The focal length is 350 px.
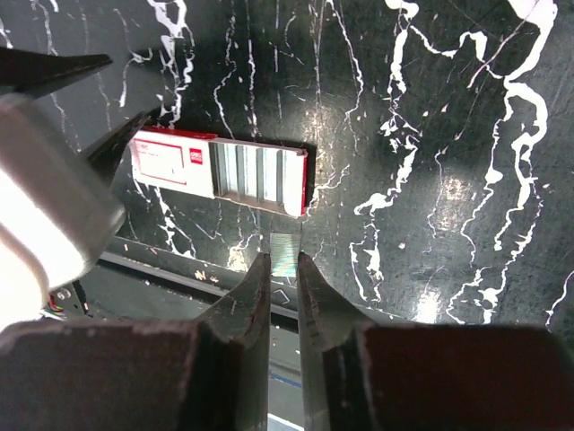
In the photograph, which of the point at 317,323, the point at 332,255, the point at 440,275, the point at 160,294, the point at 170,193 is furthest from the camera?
the point at 160,294

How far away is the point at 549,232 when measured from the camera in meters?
0.165

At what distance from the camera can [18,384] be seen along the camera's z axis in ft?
0.101

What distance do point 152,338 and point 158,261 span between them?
304mm

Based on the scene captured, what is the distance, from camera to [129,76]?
0.224 meters

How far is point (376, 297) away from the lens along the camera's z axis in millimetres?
226

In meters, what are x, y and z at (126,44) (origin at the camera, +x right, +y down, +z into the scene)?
(-0.100, -0.107, 0.213)

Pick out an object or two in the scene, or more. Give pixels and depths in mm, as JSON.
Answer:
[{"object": "small red-white-grey box", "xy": [219, 171], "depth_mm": 219}]

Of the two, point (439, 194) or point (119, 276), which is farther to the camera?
point (119, 276)

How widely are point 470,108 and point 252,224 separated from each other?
145 millimetres

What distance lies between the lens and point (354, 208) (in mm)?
202

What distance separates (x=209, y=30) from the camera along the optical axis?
0.188m

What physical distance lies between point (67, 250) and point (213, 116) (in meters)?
0.148

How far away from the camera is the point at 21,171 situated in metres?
0.075

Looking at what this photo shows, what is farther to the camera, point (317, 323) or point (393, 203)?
point (393, 203)

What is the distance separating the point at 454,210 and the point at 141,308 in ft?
0.998

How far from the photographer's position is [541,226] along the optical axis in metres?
0.166

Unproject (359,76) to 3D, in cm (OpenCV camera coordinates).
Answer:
(3.3, -6.8, 16.8)
